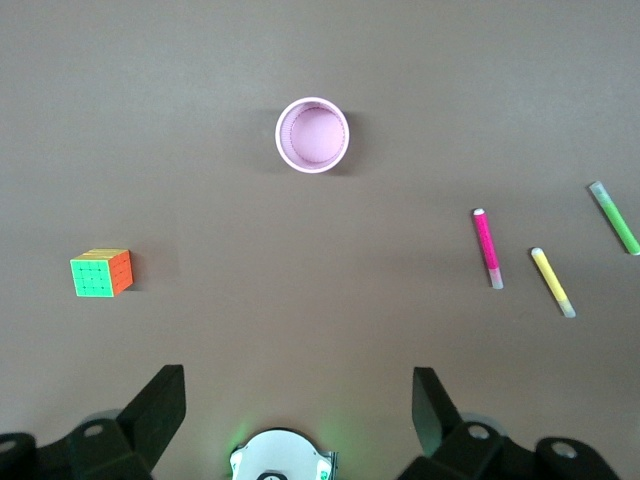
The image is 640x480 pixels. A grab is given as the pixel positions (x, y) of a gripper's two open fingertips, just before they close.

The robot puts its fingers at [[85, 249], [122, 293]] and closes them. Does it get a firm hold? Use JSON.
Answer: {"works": true}

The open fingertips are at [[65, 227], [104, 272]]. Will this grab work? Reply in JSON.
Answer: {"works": false, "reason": "finger_hits_object"}

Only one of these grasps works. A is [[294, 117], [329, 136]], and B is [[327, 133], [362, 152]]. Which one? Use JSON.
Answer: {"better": "B", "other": "too_narrow"}

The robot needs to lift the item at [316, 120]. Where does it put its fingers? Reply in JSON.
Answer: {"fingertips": [[315, 158], [317, 178]]}

